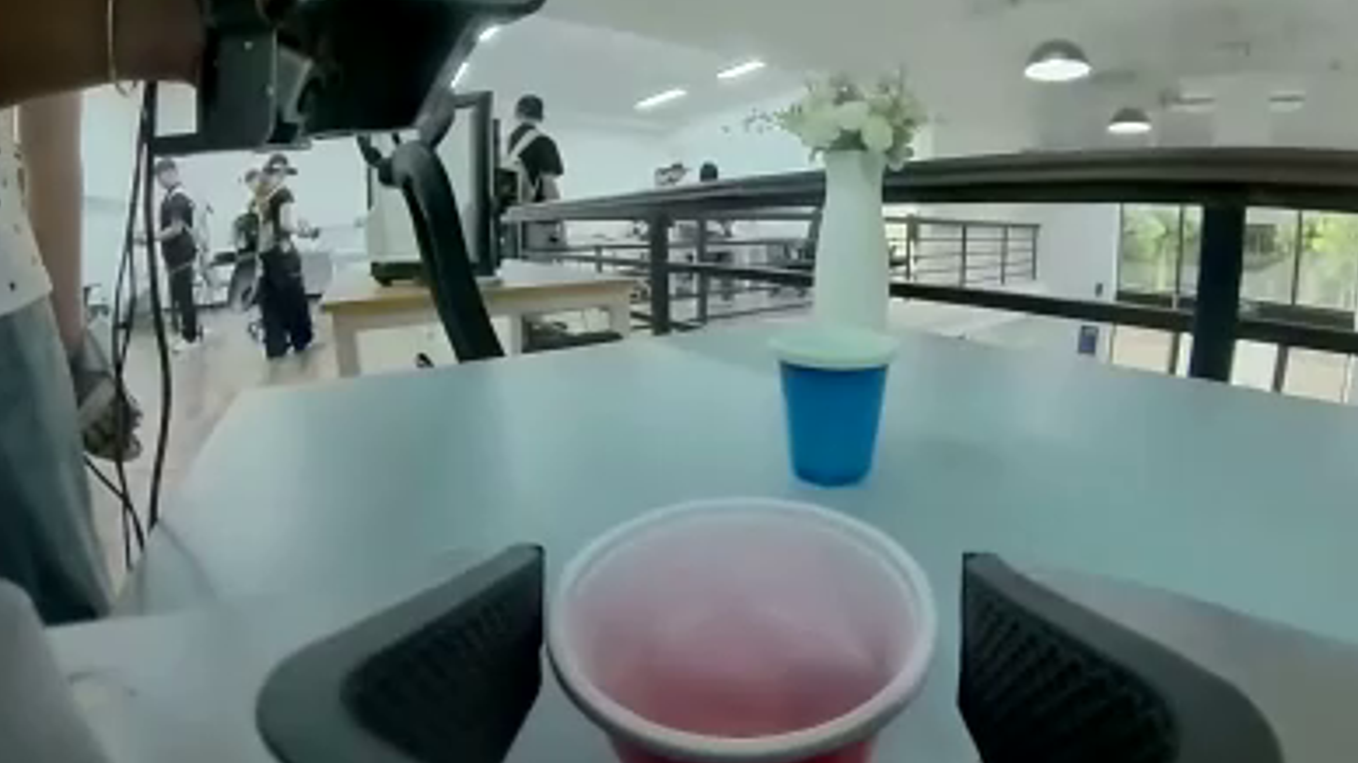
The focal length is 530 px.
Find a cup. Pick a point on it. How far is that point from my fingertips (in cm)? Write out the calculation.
Where the fingertips would meet: at (715, 556), depth: about 10.7 cm
Cup: at (834, 369), depth: about 27.9 cm
Forward = object depth - fingertip depth = 27.9 - 10.7 = 17.2 cm
Right of the fingertips: about 5.3 cm
Down from the fingertips: about -2.0 cm
Straight-line distance = sqrt(forward^2 + right^2 + down^2) = sqrt(17.2^2 + 5.3^2 + (-2.0)^2) = 18.1 cm
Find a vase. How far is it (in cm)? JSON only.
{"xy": [852, 243], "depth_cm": 62.4}
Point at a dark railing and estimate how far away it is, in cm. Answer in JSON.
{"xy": [1191, 176], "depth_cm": 58.1}
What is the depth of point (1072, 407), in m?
0.431
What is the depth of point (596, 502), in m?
0.291
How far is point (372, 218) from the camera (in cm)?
123.0
